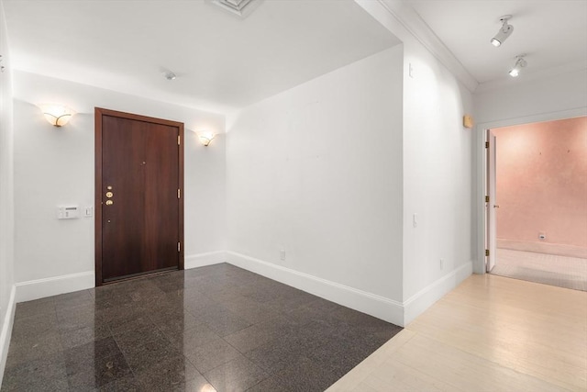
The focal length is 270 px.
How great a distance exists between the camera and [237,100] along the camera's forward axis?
416 cm

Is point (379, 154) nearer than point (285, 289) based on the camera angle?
Yes

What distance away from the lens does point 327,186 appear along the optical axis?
315 cm

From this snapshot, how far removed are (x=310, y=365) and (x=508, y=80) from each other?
4401mm

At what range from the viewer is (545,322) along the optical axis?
259cm

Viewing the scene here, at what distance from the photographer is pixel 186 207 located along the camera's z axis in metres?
4.42

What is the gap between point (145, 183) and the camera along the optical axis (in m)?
4.00

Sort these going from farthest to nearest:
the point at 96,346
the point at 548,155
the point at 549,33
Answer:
1. the point at 548,155
2. the point at 549,33
3. the point at 96,346

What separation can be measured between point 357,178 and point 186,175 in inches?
112

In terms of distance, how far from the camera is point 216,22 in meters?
2.27

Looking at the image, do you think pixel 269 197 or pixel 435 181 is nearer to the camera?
pixel 435 181

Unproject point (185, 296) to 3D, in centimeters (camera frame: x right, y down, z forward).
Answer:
(-127, 119, 322)

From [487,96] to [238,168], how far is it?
3954 mm

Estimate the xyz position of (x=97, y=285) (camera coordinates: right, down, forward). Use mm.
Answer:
(-2553, 1172, 3570)

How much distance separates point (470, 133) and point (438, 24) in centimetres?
203

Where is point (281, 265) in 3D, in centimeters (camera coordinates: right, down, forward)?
(-17, 95, 375)

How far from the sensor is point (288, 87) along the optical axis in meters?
3.61

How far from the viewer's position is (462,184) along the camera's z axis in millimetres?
3816

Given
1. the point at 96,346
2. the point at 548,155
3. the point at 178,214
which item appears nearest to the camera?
the point at 96,346

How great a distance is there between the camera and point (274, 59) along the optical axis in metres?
2.87

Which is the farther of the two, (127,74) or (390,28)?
(127,74)

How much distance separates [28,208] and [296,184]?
314 centimetres

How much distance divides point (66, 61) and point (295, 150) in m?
2.68
